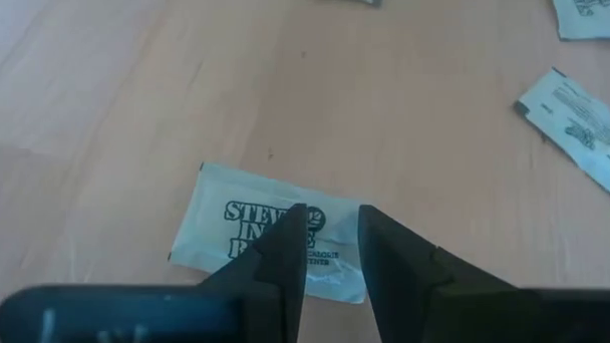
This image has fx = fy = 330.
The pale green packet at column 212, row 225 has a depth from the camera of 106 mm.
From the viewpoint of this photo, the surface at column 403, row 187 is 121 mm away.
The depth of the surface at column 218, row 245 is 104 mm.
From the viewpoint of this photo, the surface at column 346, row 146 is 123 mm away.
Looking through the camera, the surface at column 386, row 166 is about 123 mm away.
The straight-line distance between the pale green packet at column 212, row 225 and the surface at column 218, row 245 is 7 mm.
